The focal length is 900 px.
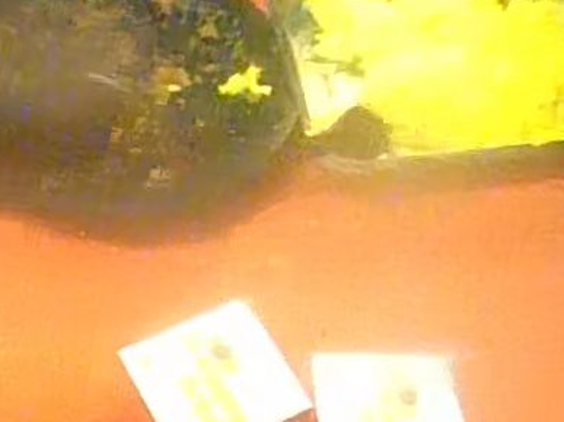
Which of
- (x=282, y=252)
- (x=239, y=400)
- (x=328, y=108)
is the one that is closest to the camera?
(x=239, y=400)

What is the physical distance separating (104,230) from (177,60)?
0.20 metres

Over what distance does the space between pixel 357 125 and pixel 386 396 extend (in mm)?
304

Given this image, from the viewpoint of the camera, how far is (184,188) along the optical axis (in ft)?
2.71

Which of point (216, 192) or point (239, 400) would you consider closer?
point (239, 400)

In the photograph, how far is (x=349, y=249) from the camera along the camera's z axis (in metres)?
0.82

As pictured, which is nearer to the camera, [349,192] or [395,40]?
[349,192]

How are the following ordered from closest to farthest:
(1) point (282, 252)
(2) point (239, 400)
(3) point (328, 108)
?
1. (2) point (239, 400)
2. (1) point (282, 252)
3. (3) point (328, 108)

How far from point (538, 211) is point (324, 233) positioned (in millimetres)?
197

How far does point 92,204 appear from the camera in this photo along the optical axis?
2.670 ft

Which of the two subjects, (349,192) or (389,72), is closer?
(349,192)

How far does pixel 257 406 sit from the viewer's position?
64.6 cm

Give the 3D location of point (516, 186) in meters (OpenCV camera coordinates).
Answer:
(0.216, -0.022, 0.832)

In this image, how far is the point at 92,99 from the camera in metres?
0.86

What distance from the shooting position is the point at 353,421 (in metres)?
0.62

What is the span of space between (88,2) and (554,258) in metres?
0.54

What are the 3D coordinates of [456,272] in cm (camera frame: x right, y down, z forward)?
(16.0, 5.7, 82.0)

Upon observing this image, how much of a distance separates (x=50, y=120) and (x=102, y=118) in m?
0.05

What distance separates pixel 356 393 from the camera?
2.069ft

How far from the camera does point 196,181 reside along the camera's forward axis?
829mm

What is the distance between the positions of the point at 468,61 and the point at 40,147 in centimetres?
43.8

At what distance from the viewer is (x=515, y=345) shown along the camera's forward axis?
0.80m

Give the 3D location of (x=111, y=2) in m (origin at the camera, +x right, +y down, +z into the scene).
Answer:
(-0.178, -0.218, 0.943)
